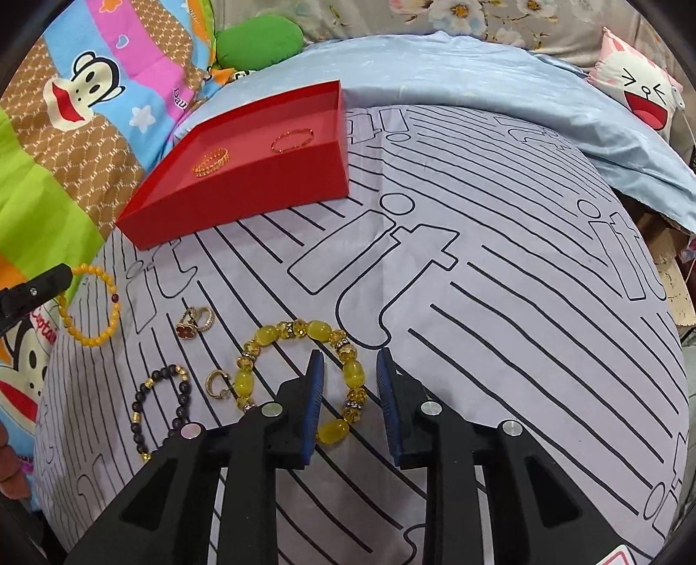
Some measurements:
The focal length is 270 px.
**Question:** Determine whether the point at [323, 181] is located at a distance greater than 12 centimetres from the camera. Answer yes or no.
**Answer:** Yes

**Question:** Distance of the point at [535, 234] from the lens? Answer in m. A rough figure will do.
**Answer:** Depth: 0.15 metres.

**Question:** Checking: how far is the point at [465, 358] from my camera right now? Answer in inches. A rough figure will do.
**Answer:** It's 5 inches away.

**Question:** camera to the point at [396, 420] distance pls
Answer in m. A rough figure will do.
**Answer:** Around 0.08 metres.

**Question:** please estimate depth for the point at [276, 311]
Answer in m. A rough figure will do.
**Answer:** Its depth is about 0.16 metres.

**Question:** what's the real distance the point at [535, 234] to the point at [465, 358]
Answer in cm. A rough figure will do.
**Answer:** My estimate is 11 centimetres.

